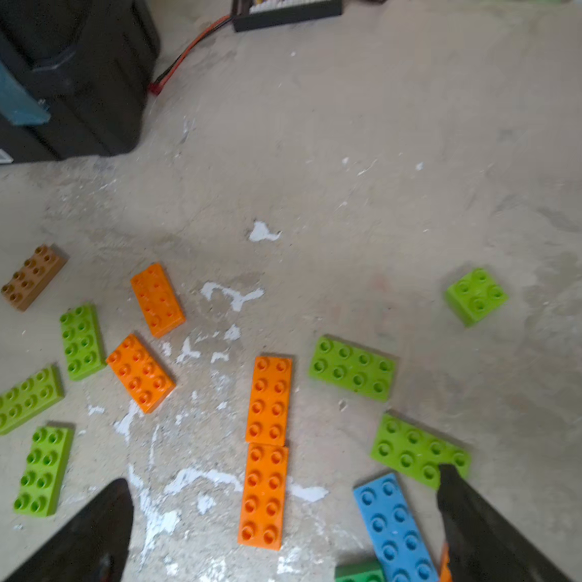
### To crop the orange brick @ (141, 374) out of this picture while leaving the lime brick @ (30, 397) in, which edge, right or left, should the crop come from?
Right

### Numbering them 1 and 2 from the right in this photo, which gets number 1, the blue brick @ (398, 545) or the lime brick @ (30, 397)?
The blue brick

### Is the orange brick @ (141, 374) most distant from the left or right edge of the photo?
Right

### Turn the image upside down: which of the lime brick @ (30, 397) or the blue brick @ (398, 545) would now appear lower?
The lime brick

